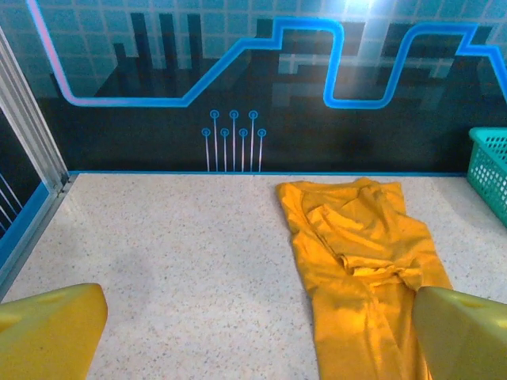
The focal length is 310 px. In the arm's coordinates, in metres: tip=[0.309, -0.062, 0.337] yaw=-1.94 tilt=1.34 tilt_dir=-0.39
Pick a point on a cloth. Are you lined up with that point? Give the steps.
Cloth: pixel (365, 256)
Spot straight below the gripper: below the picture
Error right in the picture ≈ 0.190 m
Error up in the picture ≈ 0.254 m
Picture right, in the arm's axes = (cos(yaw), sin(yaw)) = (cos(-1.94), sin(-1.94)) = (-0.361, -0.933)
Picture up, in the arm's axes = (-sin(yaw), cos(yaw)) = (0.933, -0.361)
Move = error right · picture right + error up · picture up = 0.190 · (-0.361, -0.933) + 0.254 · (0.933, -0.361) = (0.168, -0.269) m
Goal = tip + move = (0.309, -0.062) + (0.168, -0.269) = (0.477, -0.331) m
Length of the move = √(0.168² + (-0.269)²) = 0.317 m
Lined up (within 0.02 m)? 0.317 ≥ 0.02, so no
